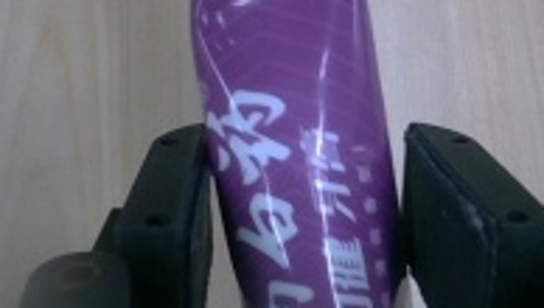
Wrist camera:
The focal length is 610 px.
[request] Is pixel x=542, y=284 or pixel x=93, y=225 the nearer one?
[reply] It looks like pixel x=542, y=284 is nearer.
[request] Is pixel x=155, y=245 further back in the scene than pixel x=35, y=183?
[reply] no
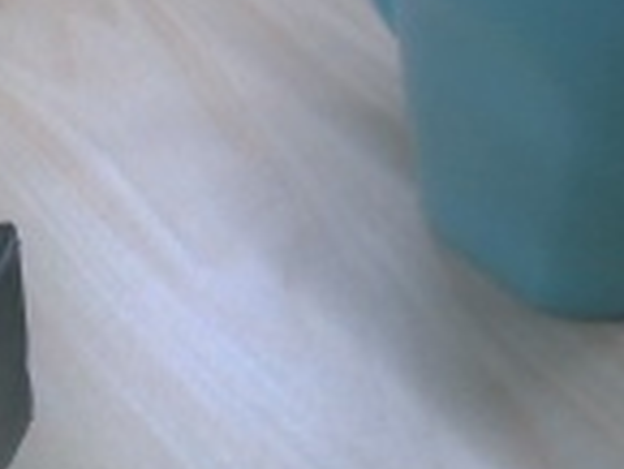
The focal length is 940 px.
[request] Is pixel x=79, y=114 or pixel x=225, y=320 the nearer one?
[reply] It looks like pixel x=225, y=320 is nearer.
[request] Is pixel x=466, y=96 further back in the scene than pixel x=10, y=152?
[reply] no
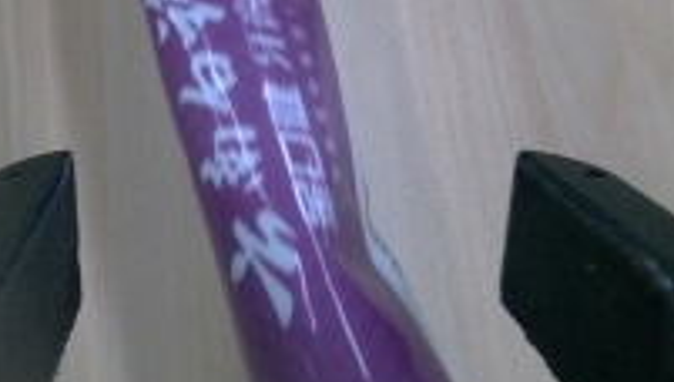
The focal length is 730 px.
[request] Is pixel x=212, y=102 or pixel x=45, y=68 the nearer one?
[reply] It looks like pixel x=212, y=102 is nearer.
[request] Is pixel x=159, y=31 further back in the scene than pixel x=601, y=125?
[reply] no
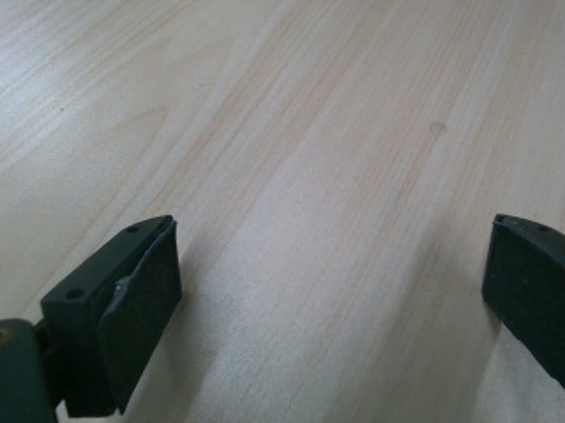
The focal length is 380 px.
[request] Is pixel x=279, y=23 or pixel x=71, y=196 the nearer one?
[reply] It looks like pixel x=71, y=196 is nearer.
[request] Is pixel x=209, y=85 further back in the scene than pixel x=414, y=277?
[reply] yes
